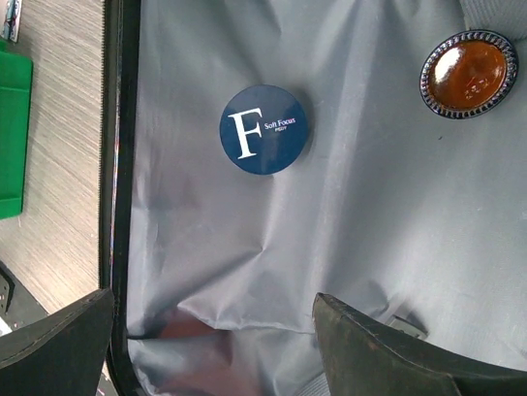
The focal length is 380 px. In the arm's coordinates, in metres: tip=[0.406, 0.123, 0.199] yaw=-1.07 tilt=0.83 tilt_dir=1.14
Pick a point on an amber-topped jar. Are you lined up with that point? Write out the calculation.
Amber-topped jar: at (470, 72)
Where the gripper would land if lowered straight down: (331, 215)
Gap right in the image: about 0.074 m
Gap up in the image: about 0.091 m
Image right, in the arm's axes = (cos(yaw), sin(yaw)) = (cos(-1.07), sin(-1.07)) = (0.480, -0.877)
Image up, in the arm's axes = (-sin(yaw), cos(yaw)) = (0.877, 0.480)
Move = gap right * image right + gap up * image up = 0.074 * (0.480, -0.877) + 0.091 * (0.877, 0.480) = (0.115, -0.021) m
Goal = tip + move = (0.406, 0.123) + (0.115, -0.021) = (0.521, 0.102) m
Length of the move = sqrt(0.115^2 + (-0.021)^2) = 0.117 m
Lined up (within 0.02 m)? 0.117 >= 0.02, so no
